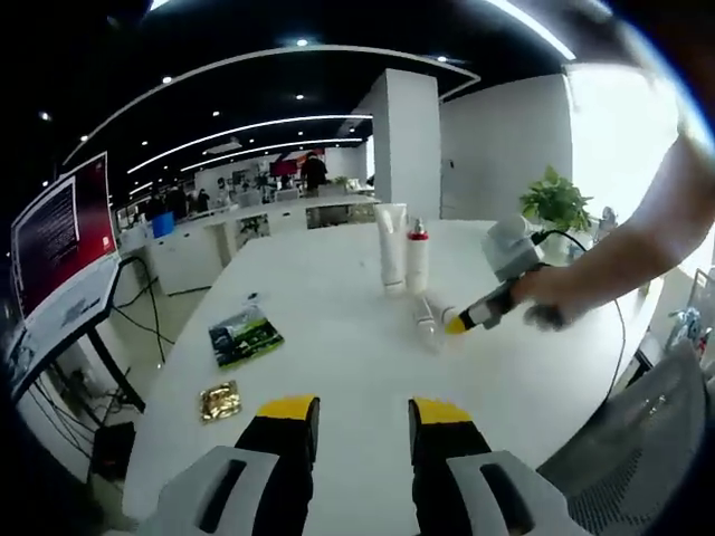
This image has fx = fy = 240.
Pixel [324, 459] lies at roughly 19.3 centimeters from the camera.
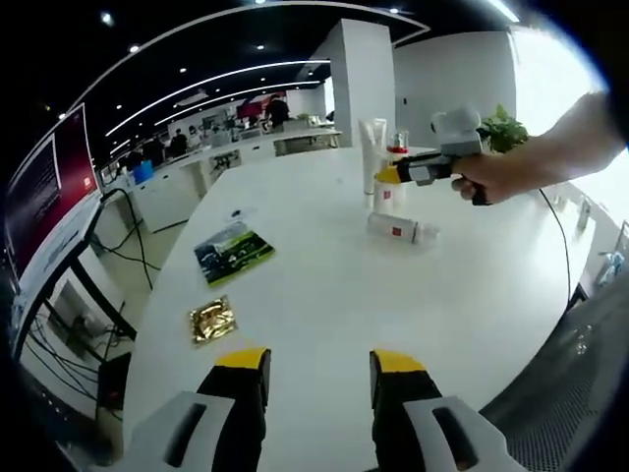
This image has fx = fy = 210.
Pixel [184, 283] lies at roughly 28.7 centimeters from the camera.
